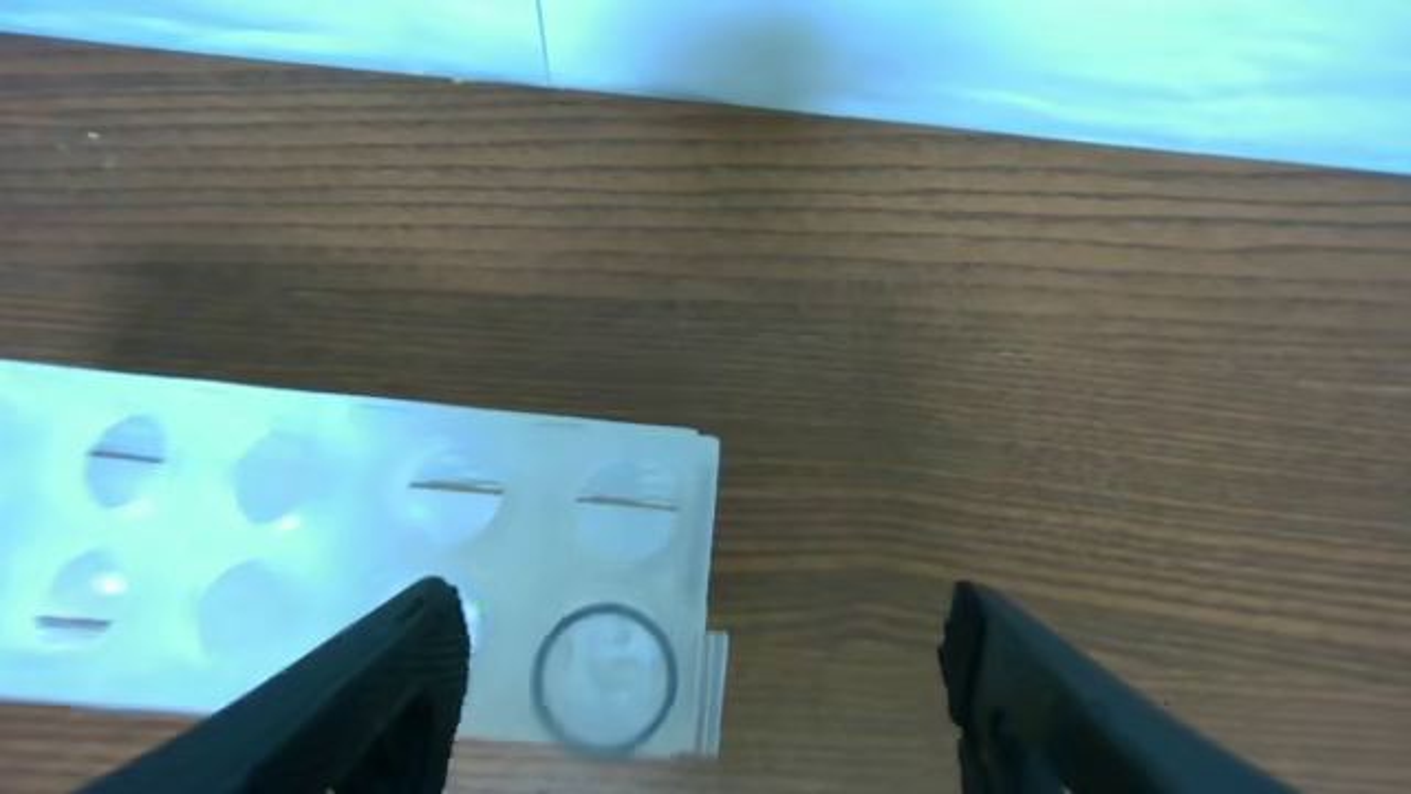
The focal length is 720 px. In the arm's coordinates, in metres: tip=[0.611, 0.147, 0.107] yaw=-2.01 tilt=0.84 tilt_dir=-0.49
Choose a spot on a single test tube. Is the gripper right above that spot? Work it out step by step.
Single test tube: pixel (605, 676)
Spot straight below the gripper: (692, 633)
Error right in the picture ≈ -0.015 m
Error up in the picture ≈ -0.007 m
Picture right, in the arm's axes = (cos(yaw), sin(yaw)) = (cos(-2.01), sin(-2.01)) = (-0.425, -0.905)
Picture up, in the arm's axes = (-sin(yaw), cos(yaw)) = (0.905, -0.425)
Move = error right * picture right + error up * picture up = -0.015 * (-0.425, -0.905) + (-0.007) * (0.905, -0.425) = (0.000, 0.017) m
New position = tip + move = (0.611, 0.147) + (0.000, 0.017) = (0.611, 0.164) m
Distance to move = sqrt(0.000^2 + 0.017^2) = 0.017 m
Lined up (within 0.02 m)? 0.017 < 0.02, so yes
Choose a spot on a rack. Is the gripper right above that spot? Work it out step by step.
Rack: pixel (331, 519)
Spot straight below the gripper: (692, 633)
Error right in the picture ≈ -0.064 m
Error up in the picture ≈ 0.017 m
Picture right, in the arm's axes = (cos(yaw), sin(yaw)) = (cos(-2.01), sin(-2.01)) = (-0.425, -0.905)
Picture up, in the arm's axes = (-sin(yaw), cos(yaw)) = (0.905, -0.425)
Move = error right * picture right + error up * picture up = -0.064 * (-0.425, -0.905) + 0.017 * (0.905, -0.425) = (0.043, 0.051) m
New position = tip + move = (0.611, 0.147) + (0.043, 0.051) = (0.654, 0.198) m
Distance to move = sqrt(0.043^2 + 0.051^2) = 0.067 m
Lined up (within 0.02 m)? 0.067 >= 0.02, so no
